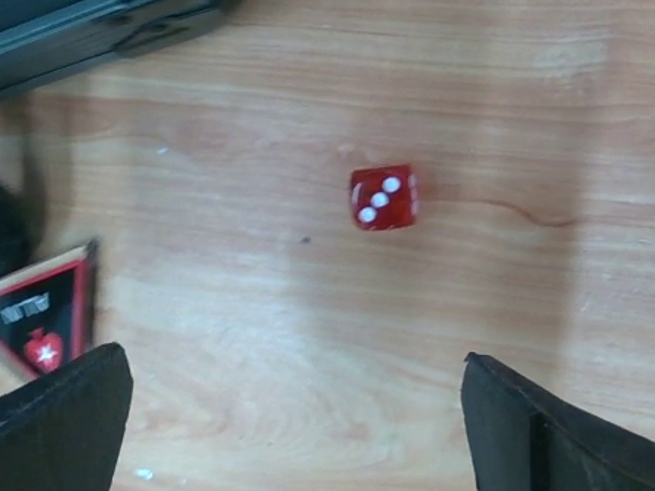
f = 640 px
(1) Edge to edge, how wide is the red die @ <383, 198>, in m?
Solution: 0.02 metres
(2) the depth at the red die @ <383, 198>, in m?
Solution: 0.18 metres
